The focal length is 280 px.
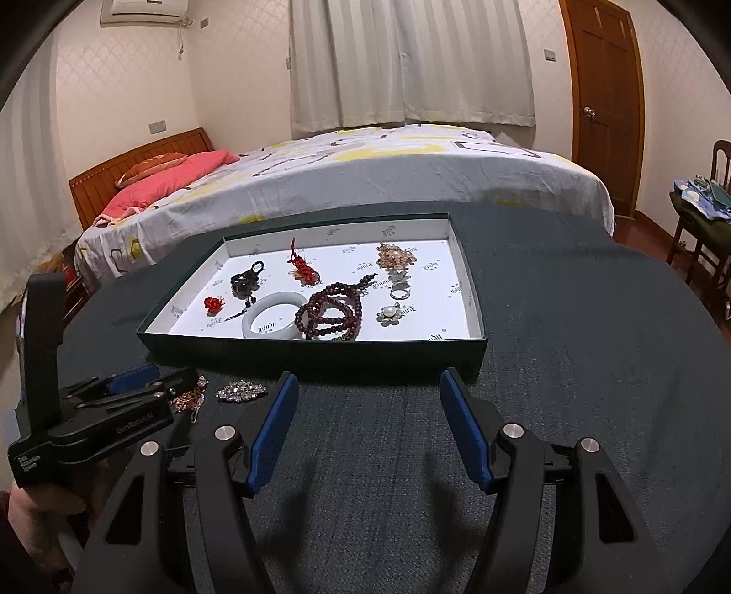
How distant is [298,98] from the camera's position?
1.500 metres

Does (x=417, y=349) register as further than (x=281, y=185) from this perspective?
No

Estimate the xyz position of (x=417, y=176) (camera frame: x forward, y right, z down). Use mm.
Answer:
(503, 93, -256)

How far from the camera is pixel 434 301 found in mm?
248

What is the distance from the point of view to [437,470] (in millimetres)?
136

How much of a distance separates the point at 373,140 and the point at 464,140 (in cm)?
33.4

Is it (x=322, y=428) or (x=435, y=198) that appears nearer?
(x=322, y=428)

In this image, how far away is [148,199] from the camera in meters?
0.889

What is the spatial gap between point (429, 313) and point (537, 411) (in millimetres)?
122

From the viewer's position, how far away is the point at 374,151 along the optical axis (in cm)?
58.7

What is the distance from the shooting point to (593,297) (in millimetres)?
221

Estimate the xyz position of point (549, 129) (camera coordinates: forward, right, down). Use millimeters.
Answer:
(1383, 1279, -1255)

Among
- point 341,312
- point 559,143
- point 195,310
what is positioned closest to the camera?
point 341,312

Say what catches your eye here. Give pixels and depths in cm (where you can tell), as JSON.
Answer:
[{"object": "chair", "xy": [702, 231]}, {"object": "chain", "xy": [190, 400]}, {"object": "bed", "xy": [366, 174], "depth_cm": 52.0}, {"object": "wooden door", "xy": [603, 101]}, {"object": "tray", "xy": [320, 350], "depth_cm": 18.2}]

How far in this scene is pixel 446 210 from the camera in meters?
0.455

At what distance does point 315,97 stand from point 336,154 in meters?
1.315

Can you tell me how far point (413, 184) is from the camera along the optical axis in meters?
0.511

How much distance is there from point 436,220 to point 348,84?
67.41 inches
